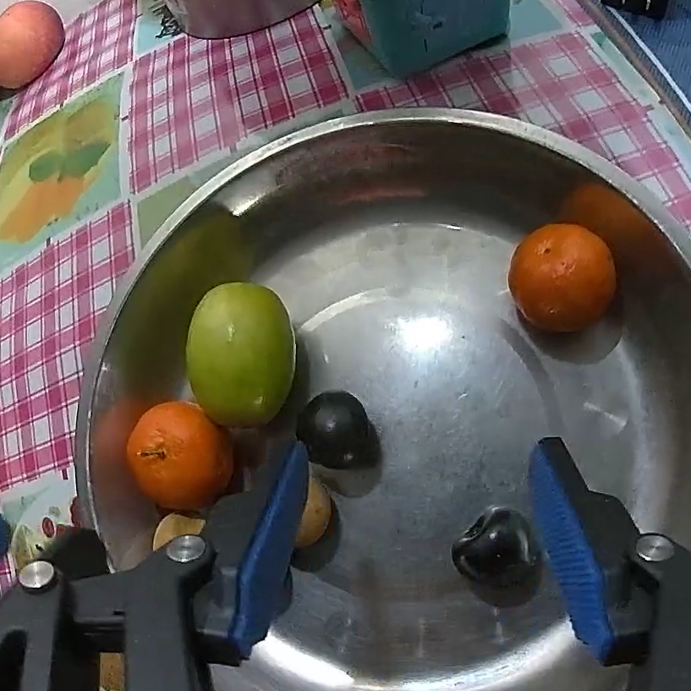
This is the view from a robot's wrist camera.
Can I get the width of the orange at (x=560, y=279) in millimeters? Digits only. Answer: 36
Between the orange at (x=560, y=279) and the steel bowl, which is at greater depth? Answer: steel bowl
